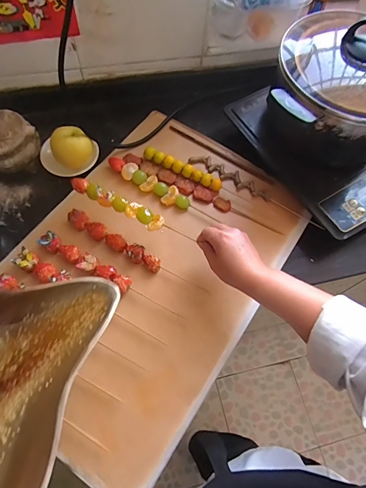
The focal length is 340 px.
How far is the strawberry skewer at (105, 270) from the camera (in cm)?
54.5
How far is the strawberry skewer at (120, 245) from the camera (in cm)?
56.9
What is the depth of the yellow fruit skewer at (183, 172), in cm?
64.4
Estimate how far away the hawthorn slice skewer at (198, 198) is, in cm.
63.4
